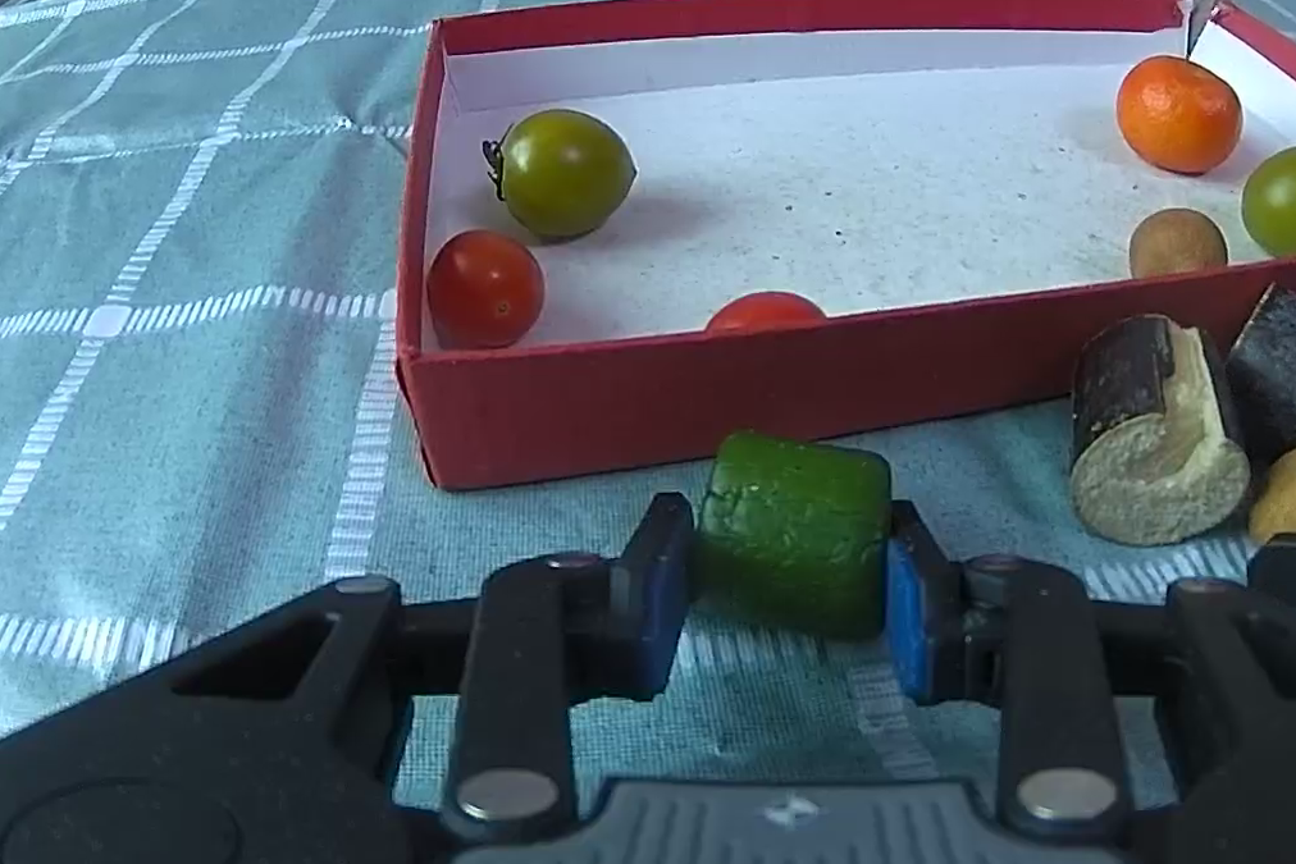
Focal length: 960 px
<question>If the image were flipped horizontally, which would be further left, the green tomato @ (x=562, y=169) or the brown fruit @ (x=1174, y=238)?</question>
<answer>the brown fruit</answer>
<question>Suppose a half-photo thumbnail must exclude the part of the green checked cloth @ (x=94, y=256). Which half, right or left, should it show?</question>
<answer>right</answer>
